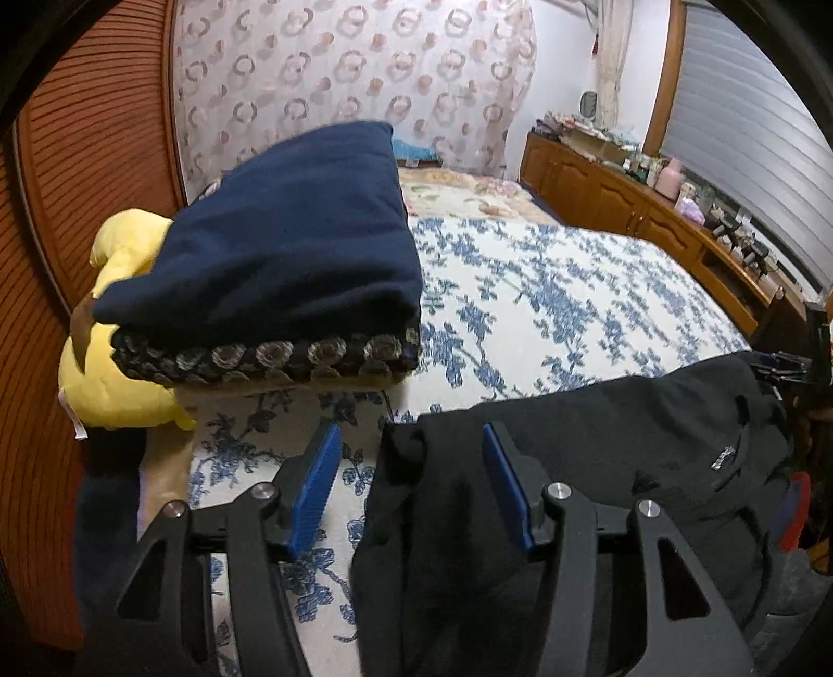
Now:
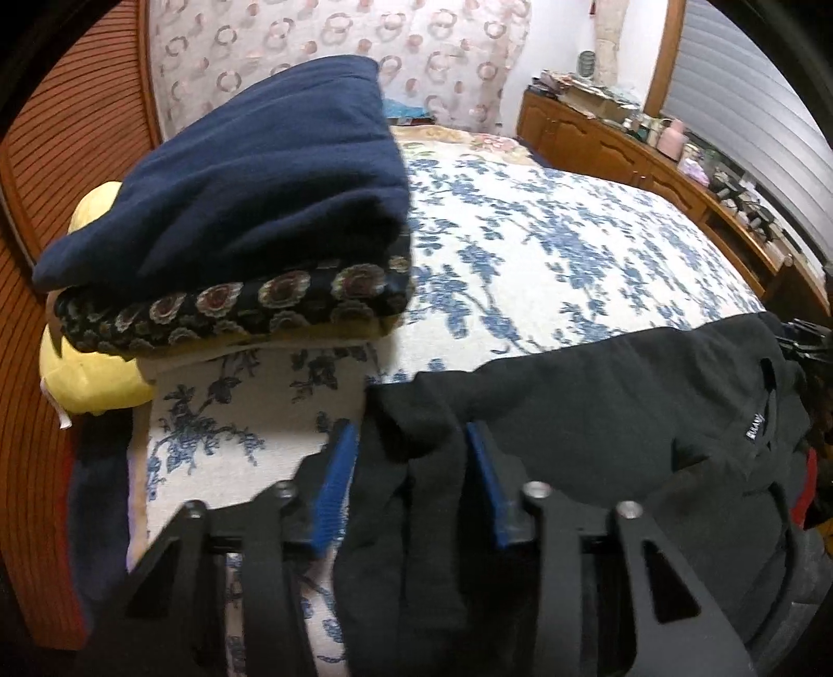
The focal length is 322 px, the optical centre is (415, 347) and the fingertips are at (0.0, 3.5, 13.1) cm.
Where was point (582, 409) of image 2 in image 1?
[556, 445]
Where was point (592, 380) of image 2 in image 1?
[565, 420]
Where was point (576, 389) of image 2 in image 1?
[552, 428]
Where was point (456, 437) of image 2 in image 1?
[454, 463]
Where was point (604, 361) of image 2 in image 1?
[577, 405]
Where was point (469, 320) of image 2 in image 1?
[464, 372]
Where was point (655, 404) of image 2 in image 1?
[621, 441]
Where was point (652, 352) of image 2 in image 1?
[620, 397]
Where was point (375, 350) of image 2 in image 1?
[388, 396]
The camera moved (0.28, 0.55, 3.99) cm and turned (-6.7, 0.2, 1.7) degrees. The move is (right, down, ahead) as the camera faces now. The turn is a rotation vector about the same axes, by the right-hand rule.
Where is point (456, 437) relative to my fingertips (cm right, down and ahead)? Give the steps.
Same point in image 1: (454, 463)
Lens distortion: too large to triangulate
Depth ≈ 11.3 cm
Right of the camera ≈ 1.5 cm
Down from the camera ≈ 3.3 cm
From the fingertips = (right, down, depth) - fingertips = (1.5, 3.3, 11.3) - (0.0, 3.5, 13.1) = (1.5, -0.2, -1.8) cm
If I closed now, would that point be between the fingertips? yes
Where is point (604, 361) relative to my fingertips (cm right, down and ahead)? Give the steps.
Same point in image 1: (577, 405)
Lens distortion: too large to triangulate
Depth ≈ 15.4 cm
Right of the camera ≈ 10.3 cm
Down from the camera ≈ 0.8 cm
From the fingertips = (right, down, depth) - fingertips = (10.3, 0.8, 15.4) - (0.0, 3.5, 13.1) = (10.3, -2.7, 2.3) cm
If I closed now, would that point be between the fingertips? no
